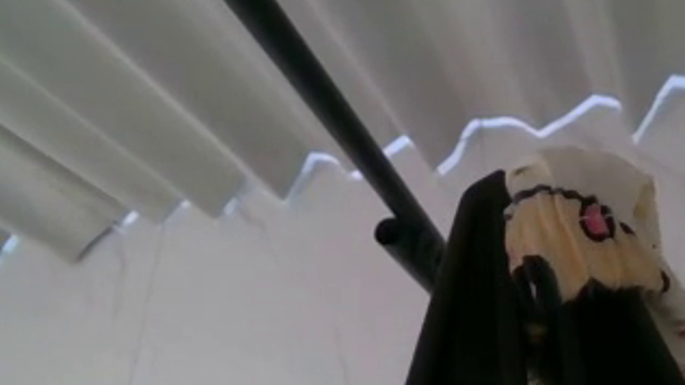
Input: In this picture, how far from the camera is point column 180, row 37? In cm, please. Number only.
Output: 128.4
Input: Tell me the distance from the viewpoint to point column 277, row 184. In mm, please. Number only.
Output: 1584
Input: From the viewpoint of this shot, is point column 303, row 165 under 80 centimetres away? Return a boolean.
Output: false
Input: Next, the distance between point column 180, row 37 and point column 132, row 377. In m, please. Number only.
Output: 0.730
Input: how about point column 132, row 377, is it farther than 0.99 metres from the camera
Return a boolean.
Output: true
